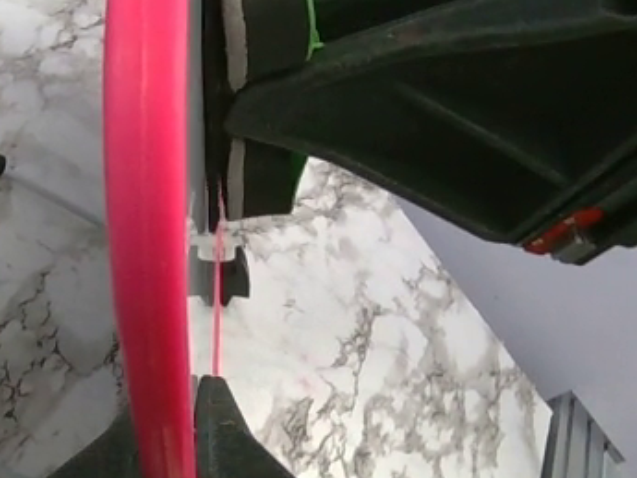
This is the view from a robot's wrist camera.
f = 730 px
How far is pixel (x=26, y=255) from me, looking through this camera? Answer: 327 millimeters
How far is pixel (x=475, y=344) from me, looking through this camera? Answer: 661 millimeters
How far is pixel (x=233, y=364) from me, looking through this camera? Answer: 399 millimeters
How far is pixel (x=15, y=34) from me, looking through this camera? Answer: 406 millimeters
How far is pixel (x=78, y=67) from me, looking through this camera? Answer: 434 millimeters
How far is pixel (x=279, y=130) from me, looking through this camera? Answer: 163 millimeters
